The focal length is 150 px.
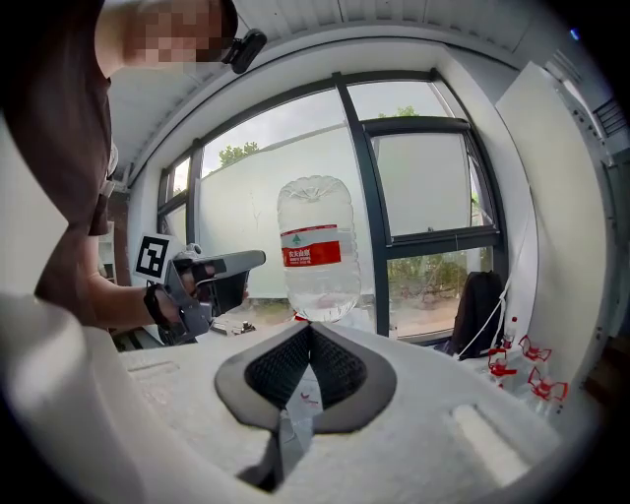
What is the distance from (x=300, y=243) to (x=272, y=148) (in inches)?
43.39

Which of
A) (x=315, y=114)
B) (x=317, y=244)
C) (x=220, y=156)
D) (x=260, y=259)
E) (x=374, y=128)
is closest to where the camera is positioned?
(x=260, y=259)

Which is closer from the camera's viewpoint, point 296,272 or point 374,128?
point 296,272

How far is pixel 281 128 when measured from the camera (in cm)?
104.3

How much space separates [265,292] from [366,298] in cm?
75.7

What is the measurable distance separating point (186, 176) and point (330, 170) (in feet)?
5.675

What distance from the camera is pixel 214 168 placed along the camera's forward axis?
4.143 ft

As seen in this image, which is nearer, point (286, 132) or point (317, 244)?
point (317, 244)

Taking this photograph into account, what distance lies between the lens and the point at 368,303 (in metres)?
0.895

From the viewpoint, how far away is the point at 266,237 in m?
1.100

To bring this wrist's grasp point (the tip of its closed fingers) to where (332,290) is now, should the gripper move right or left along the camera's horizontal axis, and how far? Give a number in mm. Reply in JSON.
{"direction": "right", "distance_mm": 57}

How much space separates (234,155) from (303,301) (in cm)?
148.3

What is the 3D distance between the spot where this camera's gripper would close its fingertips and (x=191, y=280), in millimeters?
159

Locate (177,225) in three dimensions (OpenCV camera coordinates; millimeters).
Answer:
(-1683, -288, 1467)

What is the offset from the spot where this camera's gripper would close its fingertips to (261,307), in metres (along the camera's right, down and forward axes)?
(-0.424, 0.437, 1.053)

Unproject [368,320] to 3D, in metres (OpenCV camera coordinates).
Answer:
(0.208, 0.267, 0.506)

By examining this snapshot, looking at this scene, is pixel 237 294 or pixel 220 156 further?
pixel 220 156

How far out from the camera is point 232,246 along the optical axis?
1.200 meters

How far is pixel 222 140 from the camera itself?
4.050 feet

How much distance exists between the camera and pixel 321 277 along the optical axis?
37.6cm

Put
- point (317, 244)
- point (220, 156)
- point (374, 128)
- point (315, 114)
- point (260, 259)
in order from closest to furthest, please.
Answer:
point (260, 259) < point (317, 244) < point (374, 128) < point (315, 114) < point (220, 156)

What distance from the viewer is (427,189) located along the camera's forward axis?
0.775 metres

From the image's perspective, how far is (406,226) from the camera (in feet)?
2.682

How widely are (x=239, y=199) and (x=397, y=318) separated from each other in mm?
1491

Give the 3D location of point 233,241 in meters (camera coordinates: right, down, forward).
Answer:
(-0.683, -0.063, 1.196)

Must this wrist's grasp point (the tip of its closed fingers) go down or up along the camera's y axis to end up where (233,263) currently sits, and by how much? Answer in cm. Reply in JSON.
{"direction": "up", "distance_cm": 3.4}

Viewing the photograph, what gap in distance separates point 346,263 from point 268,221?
2.798 feet
